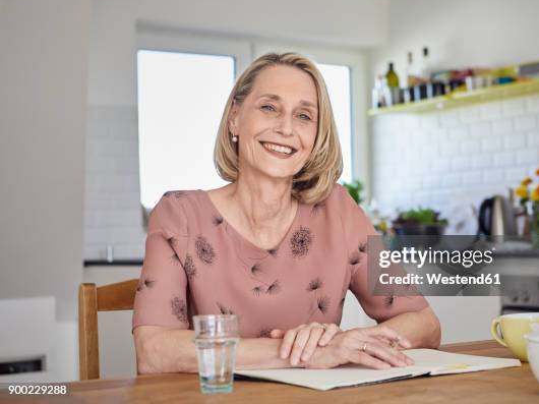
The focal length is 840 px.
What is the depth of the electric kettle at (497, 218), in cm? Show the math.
Edges: (497, 195), (497, 236)
Actual size ≈ 21.8 cm
Apparent size = 236 - 195 = 41 px
Distance = focal length × actual size / apparent size = 840 × 21.8 / 41 = 446.6 cm
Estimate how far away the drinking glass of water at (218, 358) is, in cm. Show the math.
Edges: (215, 314), (219, 393)
Actual size ≈ 10.5 cm
Apparent size = √((219 - 215)² + (393 - 314)²) = 79 px
Distance = focal length × actual size / apparent size = 840 × 10.5 / 79 = 111.6 cm
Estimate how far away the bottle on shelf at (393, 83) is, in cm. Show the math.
Edges: (389, 62), (396, 103)
Actual size ≈ 28.9 cm
Apparent size = √((396 - 389)² + (103 - 62)²) = 42 px
Distance = focal length × actual size / apparent size = 840 × 28.9 / 42 = 578.0 cm
